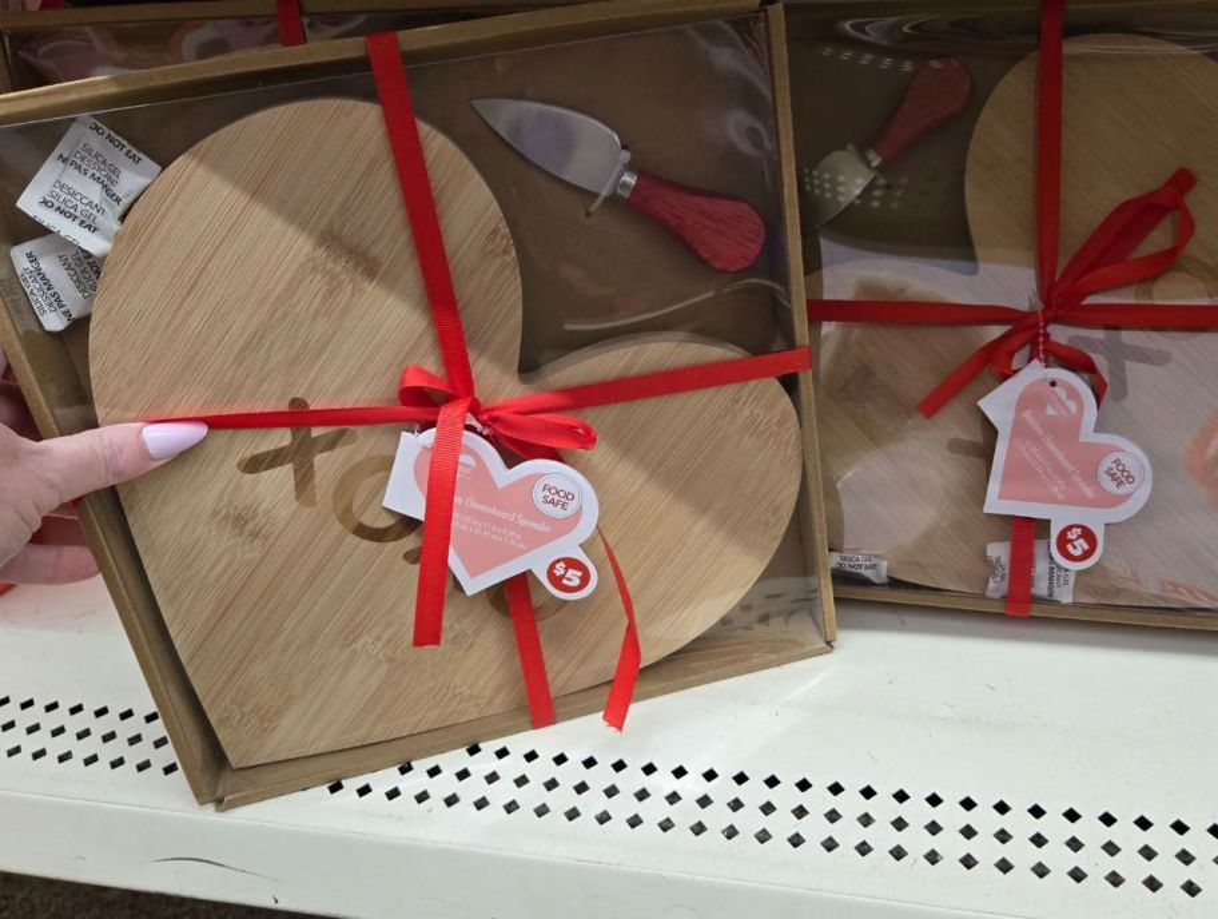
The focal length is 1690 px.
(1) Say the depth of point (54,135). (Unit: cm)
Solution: Around 56.8 centimetres.
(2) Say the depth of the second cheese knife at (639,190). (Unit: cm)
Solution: Around 61.5 centimetres.
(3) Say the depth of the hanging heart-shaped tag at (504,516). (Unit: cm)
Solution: Around 60.8 centimetres.
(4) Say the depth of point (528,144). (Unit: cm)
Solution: Around 60.6 centimetres.
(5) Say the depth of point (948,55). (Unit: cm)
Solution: Around 62.8 centimetres.
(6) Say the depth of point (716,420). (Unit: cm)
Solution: Around 62.6 centimetres.
